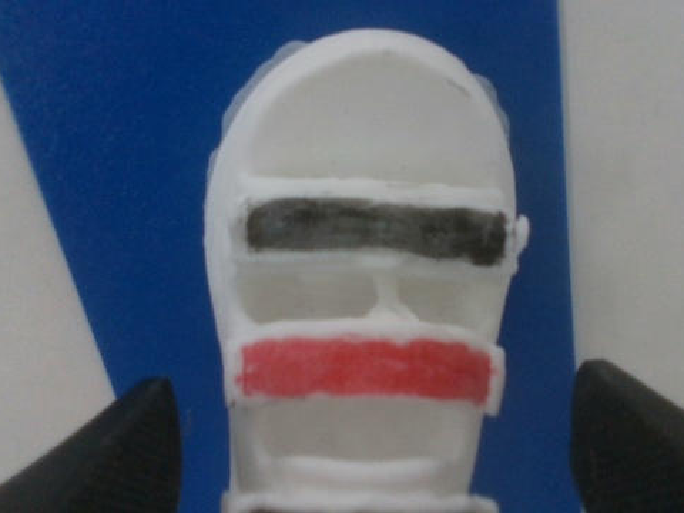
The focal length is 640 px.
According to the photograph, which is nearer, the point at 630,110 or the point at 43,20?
the point at 43,20

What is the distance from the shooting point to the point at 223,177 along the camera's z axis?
0.108 meters

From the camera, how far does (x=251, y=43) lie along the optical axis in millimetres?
120

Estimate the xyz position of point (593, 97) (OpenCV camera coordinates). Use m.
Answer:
(0.060, -0.038, 0.152)

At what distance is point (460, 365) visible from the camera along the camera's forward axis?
0.100m

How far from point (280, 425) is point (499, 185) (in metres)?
0.053

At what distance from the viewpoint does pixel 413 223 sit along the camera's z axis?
9.7 centimetres

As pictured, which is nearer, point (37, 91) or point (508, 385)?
point (37, 91)

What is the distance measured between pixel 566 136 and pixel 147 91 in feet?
0.313

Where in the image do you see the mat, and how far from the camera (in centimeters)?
(120, 170), 12.5 centimeters

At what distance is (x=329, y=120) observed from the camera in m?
0.101

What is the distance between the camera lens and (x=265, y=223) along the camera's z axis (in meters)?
0.096

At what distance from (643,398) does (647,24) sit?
0.091m

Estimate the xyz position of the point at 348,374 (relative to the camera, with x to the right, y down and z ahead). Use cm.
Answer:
(0.1, 1.7, 9.5)

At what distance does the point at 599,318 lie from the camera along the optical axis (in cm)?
17.8

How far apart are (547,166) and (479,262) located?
0.063m

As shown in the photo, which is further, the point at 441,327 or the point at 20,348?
the point at 20,348

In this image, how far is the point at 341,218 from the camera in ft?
0.315

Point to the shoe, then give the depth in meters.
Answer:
[365,298], 0.099 meters
